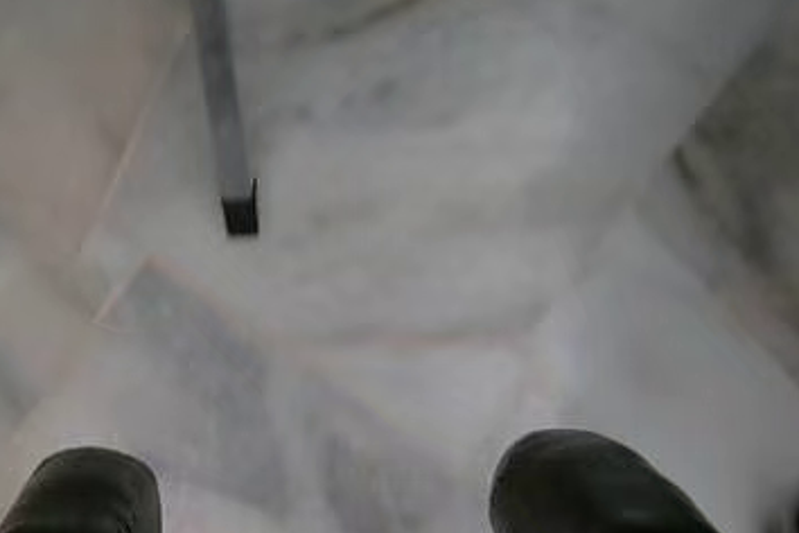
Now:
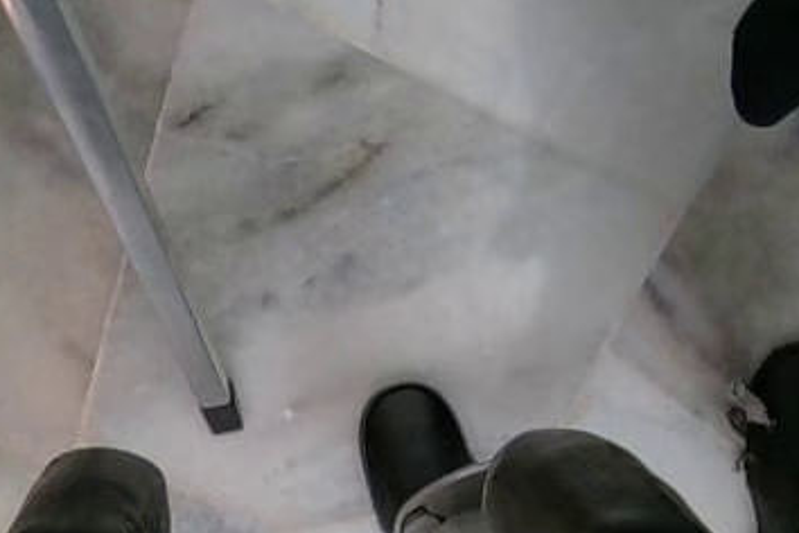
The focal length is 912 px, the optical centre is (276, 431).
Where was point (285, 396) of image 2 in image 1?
[304, 209]
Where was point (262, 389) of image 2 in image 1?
[283, 199]
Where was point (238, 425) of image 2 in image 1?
[254, 230]
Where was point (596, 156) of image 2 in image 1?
[644, 22]
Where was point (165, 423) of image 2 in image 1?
[183, 218]
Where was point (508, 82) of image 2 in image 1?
out of view
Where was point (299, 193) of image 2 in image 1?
[351, 15]
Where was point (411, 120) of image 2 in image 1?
out of view
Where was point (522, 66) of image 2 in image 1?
out of view
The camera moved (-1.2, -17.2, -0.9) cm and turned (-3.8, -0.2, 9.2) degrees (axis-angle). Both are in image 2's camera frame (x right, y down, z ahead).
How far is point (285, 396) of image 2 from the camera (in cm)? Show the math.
In image 1: (304, 209)
Lens distortion: small
Without the rotation = (304, 209) rotated by (3.8, 0.2, -9.2) degrees = (266, 142)
Disparity in y = 142 − 396 = -254 px
Pixels from centre = 142 − 431 = -289 px
Depth = (focal length × move down − pixels from centre × move ahead) / disparity = (912 × (-17.2) − (-289) × (-0.9)) / (-254) = (-15686.4 − 260.1) / (-254) = -15946.5 / (-254) = 62.8 cm
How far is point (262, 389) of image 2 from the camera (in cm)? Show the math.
In image 1: (283, 199)
Lens distortion: small
Without the rotation = (283, 199) rotated by (3.8, 0.2, -9.2) degrees = (244, 135)
Disparity in y = 135 − 389 = -254 px
Pixels from centre = 135 − 431 = -296 px
Depth = (focal length × move down − pixels from centre × move ahead) / disparity = (912 × (-17.2) − (-296) × (-0.9)) / (-254) = (-15686.4 − 266.4) / (-254) = -15952.8 / (-254) = 62.8 cm
